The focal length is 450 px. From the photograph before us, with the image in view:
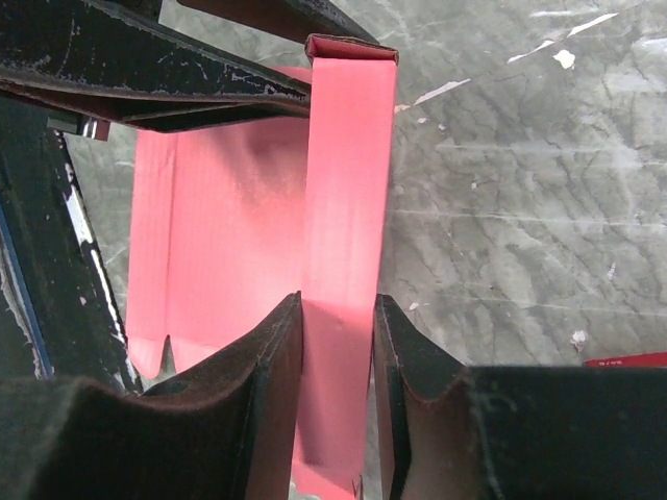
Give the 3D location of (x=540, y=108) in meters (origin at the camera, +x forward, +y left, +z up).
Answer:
(0.178, -0.084, 0.057)

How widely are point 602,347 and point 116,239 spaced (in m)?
0.249

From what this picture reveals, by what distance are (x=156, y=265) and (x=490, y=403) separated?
235mm

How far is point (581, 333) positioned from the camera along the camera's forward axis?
178 mm

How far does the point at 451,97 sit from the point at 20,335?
284 millimetres

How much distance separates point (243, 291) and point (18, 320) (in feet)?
0.521

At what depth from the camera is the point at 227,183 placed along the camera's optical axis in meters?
0.225

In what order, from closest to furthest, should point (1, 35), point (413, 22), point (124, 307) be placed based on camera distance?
point (1, 35)
point (413, 22)
point (124, 307)

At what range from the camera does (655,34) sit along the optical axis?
16.2cm

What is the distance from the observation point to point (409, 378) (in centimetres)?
7.5

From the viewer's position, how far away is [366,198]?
12.7cm

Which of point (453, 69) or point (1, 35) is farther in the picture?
point (453, 69)

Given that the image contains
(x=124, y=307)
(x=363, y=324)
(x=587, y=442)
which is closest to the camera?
(x=587, y=442)

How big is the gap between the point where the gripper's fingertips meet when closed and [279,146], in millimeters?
97

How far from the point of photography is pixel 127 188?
25.4cm

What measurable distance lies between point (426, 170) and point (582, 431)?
0.569 feet

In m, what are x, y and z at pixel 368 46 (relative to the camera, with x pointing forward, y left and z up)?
(0.123, -0.010, 0.056)

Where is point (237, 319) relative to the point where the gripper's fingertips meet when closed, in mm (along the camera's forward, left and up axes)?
(80, 51, -17)

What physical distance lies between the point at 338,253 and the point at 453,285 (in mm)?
83

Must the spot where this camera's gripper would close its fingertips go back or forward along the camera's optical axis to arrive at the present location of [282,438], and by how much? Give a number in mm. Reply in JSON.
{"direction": "back", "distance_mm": 47}

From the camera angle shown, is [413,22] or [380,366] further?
[413,22]

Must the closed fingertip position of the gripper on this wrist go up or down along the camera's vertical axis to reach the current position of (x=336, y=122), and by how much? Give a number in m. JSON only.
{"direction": "up", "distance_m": 0.053}

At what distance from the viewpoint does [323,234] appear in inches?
5.17

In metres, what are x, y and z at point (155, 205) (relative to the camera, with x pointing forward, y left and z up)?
(0.242, 0.093, 0.023)

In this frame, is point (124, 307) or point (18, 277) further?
point (18, 277)

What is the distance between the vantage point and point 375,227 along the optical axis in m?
0.128

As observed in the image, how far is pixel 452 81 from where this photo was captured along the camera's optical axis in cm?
18.9
